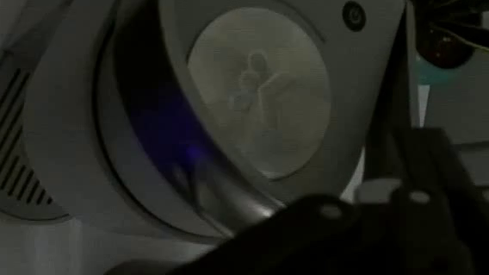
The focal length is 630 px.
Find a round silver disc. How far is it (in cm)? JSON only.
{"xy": [258, 72], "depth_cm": 22.9}
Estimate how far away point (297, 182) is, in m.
0.234
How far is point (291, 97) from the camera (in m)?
0.236
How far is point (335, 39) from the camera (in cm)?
25.2
